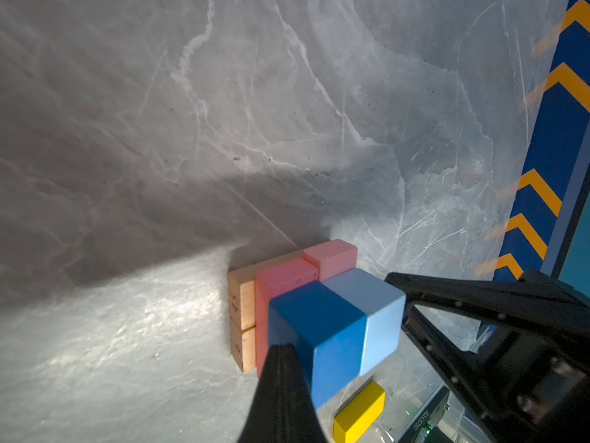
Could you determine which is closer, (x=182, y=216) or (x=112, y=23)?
(x=112, y=23)

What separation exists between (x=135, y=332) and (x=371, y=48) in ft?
0.62

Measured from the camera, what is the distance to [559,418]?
10.3cm

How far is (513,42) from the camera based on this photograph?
280 millimetres

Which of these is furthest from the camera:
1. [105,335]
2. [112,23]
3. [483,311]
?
[483,311]

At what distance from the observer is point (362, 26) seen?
0.14m

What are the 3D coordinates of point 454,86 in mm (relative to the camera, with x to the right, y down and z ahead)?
(140, -111, 224)

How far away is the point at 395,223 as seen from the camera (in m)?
0.22

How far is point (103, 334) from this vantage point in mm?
97

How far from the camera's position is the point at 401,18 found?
0.16m

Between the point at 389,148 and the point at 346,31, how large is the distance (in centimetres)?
8.1

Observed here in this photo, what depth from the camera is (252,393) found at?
16.0cm

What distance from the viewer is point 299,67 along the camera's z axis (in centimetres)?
12.3

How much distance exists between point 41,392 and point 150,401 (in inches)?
1.72

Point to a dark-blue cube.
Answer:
(319, 326)

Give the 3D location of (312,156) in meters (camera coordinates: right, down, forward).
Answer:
(0.009, -0.035, 0.142)

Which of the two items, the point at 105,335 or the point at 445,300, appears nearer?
the point at 105,335

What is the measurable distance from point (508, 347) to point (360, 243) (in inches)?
3.75
